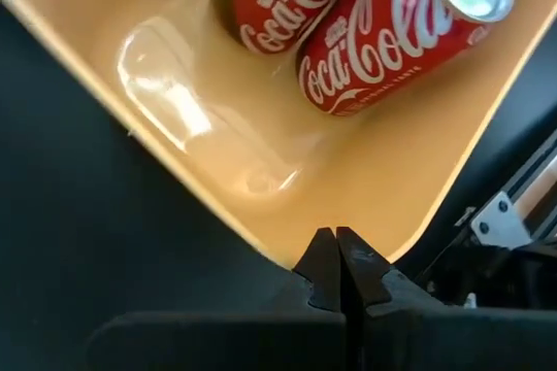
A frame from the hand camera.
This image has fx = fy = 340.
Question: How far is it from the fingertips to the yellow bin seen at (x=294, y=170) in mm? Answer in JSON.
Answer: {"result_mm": 120}

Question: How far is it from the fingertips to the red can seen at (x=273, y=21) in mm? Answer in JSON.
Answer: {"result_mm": 137}

